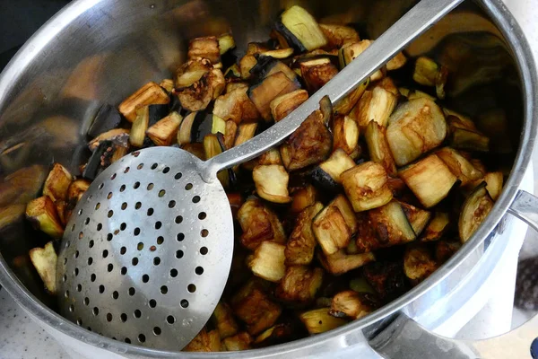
The distance from the camera to the eggplant chunk located at 308,140 is 47.0 centimeters.
As the crow flies, the eggplant chunk located at 308,140 to the spot at pixel 139,135 is 12.1 centimeters.
The depth of the perforated spoon head is 45.5 centimeters.
The browned eggplant cube located at 367,186 lies at a distance from the perforated spoon head located at 147,251 of about 11.7 centimeters.
